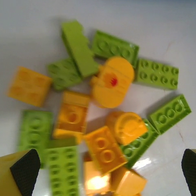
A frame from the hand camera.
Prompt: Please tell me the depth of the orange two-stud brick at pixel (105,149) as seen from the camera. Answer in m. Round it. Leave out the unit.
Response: 0.18

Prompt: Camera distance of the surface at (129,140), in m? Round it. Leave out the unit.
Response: 0.17

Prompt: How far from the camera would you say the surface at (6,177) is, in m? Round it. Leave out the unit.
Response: 0.07

